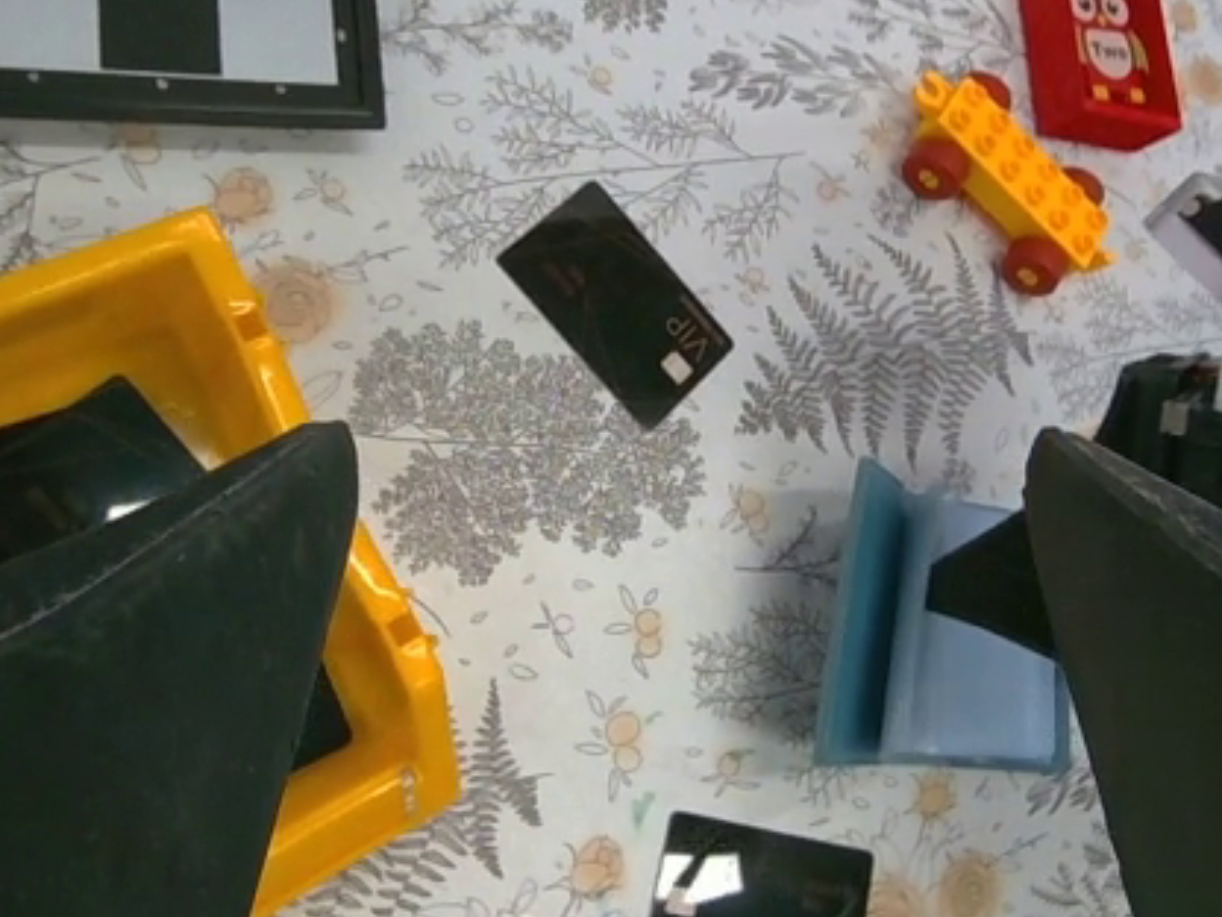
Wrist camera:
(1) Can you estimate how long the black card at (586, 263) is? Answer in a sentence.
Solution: The object referred to as the black card at (586, 263) is roughly 8.5 centimetres long.
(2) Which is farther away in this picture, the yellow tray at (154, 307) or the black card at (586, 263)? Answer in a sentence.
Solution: Given the yellow tray at (154, 307) and the black card at (586, 263), the farther one from the lens is the black card.
